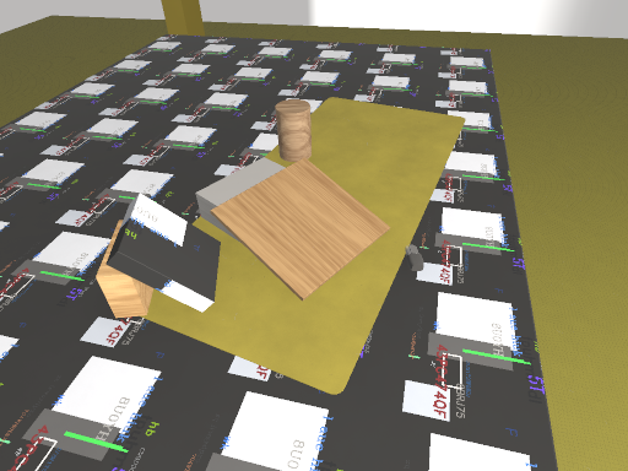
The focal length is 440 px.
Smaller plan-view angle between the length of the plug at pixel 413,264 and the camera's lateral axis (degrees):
86°
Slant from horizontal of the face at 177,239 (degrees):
46°
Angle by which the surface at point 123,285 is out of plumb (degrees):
0°
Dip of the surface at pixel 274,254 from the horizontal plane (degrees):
18°
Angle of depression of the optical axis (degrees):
40°
